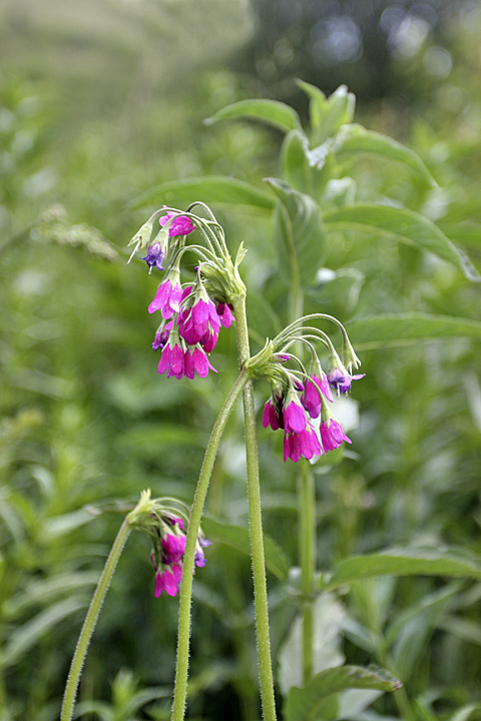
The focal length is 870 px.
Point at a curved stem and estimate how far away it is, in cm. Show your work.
Position in the image: (189, 548)
Endpoints: (171, 716), (244, 371)
Span in the image = √((244 - 171)² + (716 - 371)²) = 353 px
True span ≈ 12.7 cm
Depth = focal length · true span / span in the image = 870 · 12.7 / 353 = 31.3 cm
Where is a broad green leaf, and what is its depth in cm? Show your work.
Position in the image: (207, 193)
Endpoints: (133, 200), (271, 196)
Span in the image = √((271 - 133)² + (200 - 196)²) = 138 px
True span ≈ 7.3 cm
Depth = focal length · true span / span in the image = 870 · 7.3 / 138 = 46.0 cm
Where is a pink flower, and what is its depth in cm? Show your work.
Position in the image: (199, 322)
Endpoints: (188, 343), (210, 300)
Span in the image = √((210 - 188)² + (343 - 300)²) = 48 px
True span ≈ 1.8 cm
Depth = focal length · true span / span in the image = 870 · 1.8 / 48 = 32.6 cm
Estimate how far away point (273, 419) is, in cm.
33.7
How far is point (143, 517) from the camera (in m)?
0.35
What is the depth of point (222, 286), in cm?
33.4
